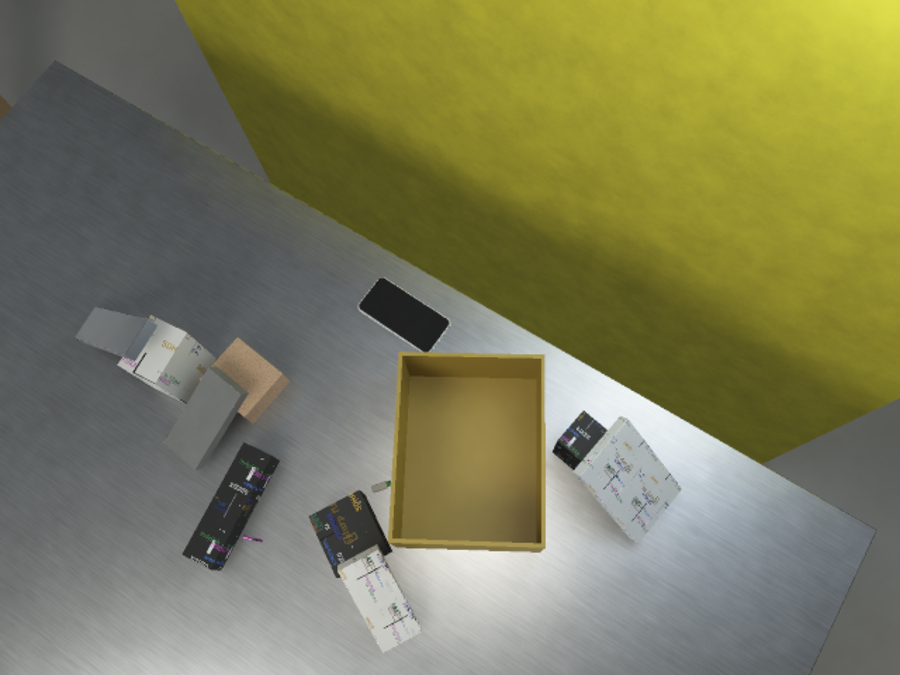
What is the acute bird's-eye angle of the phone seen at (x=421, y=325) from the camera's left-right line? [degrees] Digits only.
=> 35
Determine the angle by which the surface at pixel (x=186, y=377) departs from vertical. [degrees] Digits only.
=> 0
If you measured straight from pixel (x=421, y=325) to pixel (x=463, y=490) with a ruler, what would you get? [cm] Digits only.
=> 26.6
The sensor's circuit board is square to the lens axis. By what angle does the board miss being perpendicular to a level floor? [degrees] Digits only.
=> 72
